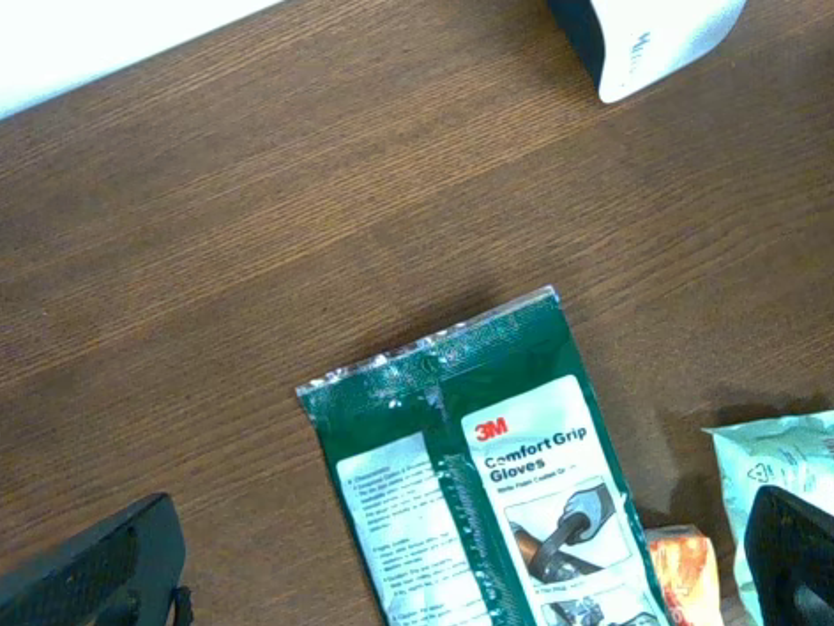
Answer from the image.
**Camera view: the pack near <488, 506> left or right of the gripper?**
right

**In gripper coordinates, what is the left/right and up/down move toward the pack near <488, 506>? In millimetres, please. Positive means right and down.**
[10, 127]

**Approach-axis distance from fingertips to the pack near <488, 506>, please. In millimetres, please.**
135

